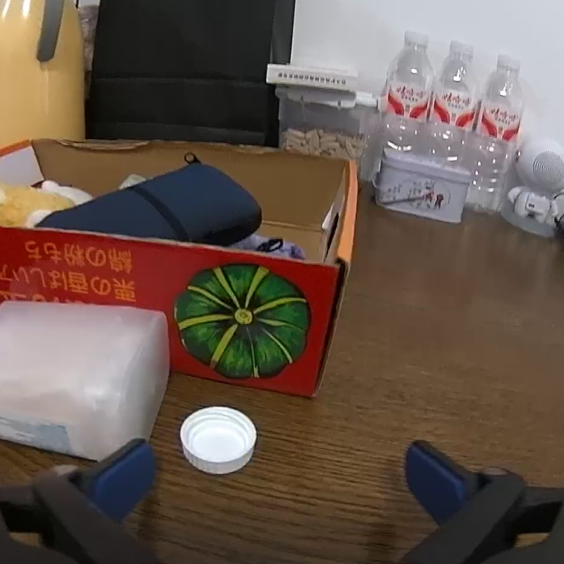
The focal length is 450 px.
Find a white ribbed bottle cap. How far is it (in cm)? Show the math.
Location: (219, 438)
Edges: (181, 440), (255, 440)
Size in the image = 255 − 181 = 74 px
Real size ≈ 2.9 cm
Distance = focal length × real size / size in the image = 450 × 2.9 / 74 = 17.6 cm
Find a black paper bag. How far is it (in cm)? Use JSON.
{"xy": [195, 17], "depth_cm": 42.8}
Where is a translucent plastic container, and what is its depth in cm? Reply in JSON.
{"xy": [71, 379], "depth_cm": 14.6}
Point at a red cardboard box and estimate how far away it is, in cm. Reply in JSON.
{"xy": [249, 319], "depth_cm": 18.6}
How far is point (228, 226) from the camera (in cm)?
25.8
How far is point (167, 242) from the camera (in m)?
0.17
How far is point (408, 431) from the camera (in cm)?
19.7
